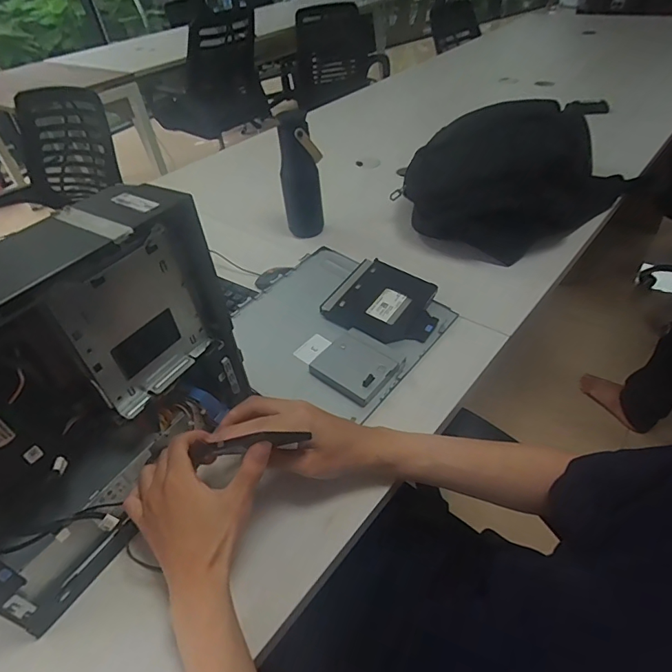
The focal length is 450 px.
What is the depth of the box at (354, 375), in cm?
59.8
